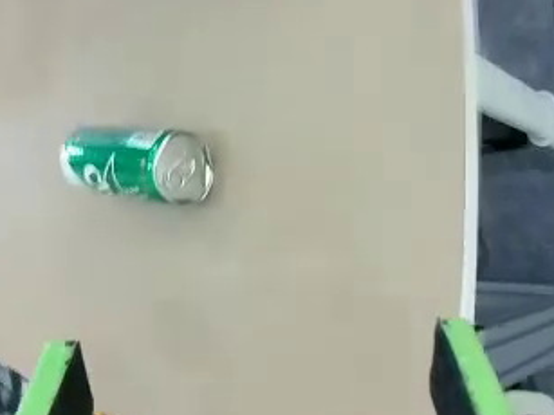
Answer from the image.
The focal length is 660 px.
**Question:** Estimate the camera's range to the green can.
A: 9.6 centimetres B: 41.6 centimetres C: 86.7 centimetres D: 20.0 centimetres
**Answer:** B

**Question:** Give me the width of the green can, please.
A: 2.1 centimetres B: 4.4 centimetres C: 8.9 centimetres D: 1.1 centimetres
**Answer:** B

